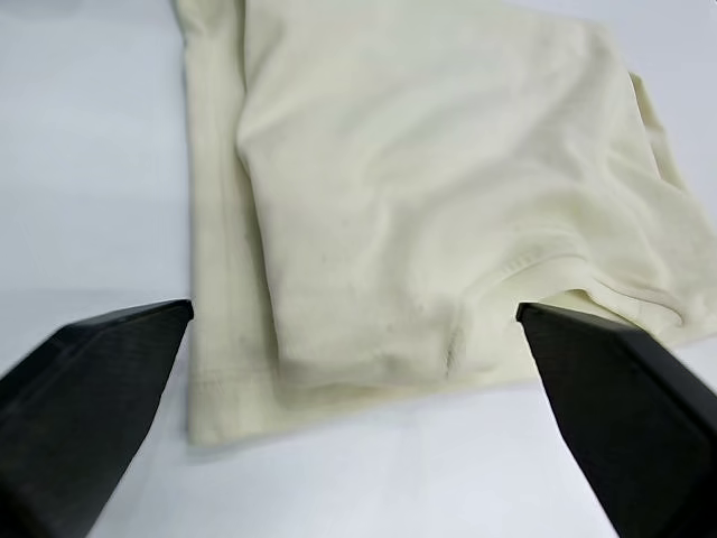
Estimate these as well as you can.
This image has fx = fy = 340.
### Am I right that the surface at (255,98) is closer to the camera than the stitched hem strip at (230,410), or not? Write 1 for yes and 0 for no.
0

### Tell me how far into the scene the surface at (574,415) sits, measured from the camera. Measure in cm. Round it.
approximately 8 cm

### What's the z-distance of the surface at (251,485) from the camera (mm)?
approximately 115 mm

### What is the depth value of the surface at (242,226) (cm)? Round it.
approximately 14 cm

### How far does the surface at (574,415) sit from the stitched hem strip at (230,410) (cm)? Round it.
approximately 10 cm

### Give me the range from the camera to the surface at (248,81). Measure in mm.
approximately 157 mm

